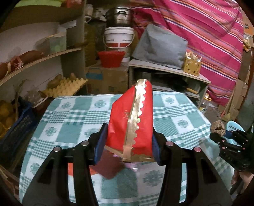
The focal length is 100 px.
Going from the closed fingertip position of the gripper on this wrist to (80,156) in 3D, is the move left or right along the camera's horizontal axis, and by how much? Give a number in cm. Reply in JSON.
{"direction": "left", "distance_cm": 3.3}

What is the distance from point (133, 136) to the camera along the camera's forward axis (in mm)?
90

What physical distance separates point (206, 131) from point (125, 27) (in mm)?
961

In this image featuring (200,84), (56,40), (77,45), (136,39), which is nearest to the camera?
(56,40)

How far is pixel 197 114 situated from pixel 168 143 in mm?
390

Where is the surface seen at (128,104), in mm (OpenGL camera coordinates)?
(1, -4, -109)

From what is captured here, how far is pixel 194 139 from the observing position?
9.85 inches

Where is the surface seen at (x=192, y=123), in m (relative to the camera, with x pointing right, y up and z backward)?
(0.253, -0.089, -0.311)

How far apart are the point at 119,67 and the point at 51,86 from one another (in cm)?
55.2

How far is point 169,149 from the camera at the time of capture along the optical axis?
6.5 cm

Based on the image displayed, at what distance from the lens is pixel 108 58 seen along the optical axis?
0.70 meters

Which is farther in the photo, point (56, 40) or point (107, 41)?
point (107, 41)

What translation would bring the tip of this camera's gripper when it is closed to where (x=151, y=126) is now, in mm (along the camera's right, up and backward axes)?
(25, 9, 37)

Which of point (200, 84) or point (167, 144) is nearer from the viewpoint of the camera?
point (167, 144)

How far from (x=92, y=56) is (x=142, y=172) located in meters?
0.91

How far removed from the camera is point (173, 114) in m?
0.36

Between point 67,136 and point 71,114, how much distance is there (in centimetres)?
10.1

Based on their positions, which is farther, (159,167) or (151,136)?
(159,167)

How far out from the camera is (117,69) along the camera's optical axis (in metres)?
0.70

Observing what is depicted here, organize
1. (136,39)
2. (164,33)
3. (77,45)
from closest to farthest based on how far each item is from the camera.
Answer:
(77,45), (164,33), (136,39)

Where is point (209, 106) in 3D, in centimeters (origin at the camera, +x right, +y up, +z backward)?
(142.5, -9.2, -124.4)

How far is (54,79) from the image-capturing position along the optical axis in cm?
57.5

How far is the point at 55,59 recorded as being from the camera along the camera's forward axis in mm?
603

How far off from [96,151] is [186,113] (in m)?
0.41

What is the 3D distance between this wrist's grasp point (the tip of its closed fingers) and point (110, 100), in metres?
0.29

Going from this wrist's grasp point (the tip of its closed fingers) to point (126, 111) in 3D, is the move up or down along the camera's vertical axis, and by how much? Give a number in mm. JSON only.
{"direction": "up", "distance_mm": 24}

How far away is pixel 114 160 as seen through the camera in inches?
6.51
